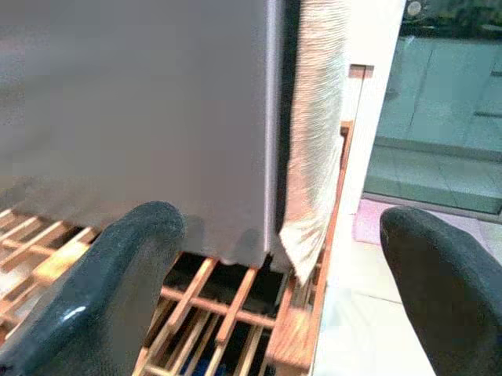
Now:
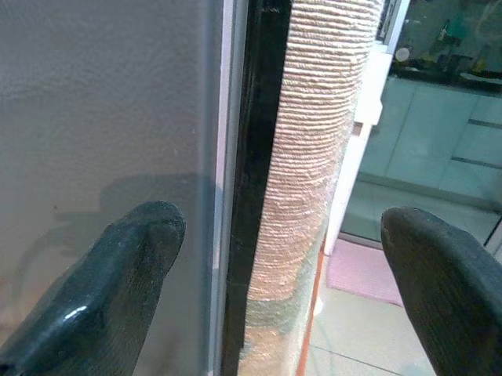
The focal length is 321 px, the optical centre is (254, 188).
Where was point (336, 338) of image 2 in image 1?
[364, 283]
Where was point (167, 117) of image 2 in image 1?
out of view
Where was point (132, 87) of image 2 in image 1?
out of view
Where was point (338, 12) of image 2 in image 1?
out of view
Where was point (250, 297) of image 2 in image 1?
[293, 110]
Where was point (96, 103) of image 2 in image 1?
out of view
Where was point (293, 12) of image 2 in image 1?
out of view
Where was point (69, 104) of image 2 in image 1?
out of view
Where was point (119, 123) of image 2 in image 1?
out of view
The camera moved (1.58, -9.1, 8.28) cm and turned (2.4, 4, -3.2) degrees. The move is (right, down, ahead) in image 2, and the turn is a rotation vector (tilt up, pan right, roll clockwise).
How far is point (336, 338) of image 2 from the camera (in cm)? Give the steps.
Same point in image 1: (364, 283)
Lens distortion: small
Without the rotation = (364, 283) rotated by (-2.4, -4, 3.2) degrees = (335, 301)
Parallax in y = 301 - 338 = -37 px
Pixels from centre = 301 - 188 = 113 px
Depth = (focal length * move down - pixels from centre * move ahead) / parallax = (321 * (-9.1) - 113 * 8.28) / (-37) = (-2921.1 - 935.64) / (-37) = -3856.74 / (-37) = 104.2 cm
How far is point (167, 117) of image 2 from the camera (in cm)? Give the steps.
Same point in image 1: out of view, so can't triangulate
Estimated depth ~ 10.5 cm
